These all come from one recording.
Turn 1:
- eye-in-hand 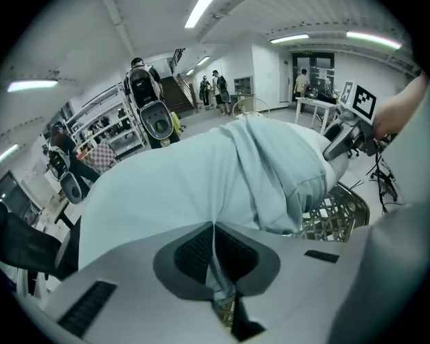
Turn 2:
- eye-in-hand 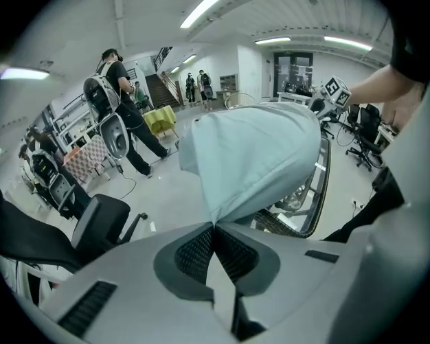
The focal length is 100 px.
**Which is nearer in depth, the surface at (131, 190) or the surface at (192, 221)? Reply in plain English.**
It's the surface at (192, 221).

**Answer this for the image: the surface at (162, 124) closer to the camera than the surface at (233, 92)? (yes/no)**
Yes

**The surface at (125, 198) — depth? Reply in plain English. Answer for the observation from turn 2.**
It's 1.14 m away.

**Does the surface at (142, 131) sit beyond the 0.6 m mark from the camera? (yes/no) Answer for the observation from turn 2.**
Yes

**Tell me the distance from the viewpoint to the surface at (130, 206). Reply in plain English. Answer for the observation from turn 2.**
Depth: 1.06 m.

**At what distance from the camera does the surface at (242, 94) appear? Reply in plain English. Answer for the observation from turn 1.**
About 3.10 m from the camera.

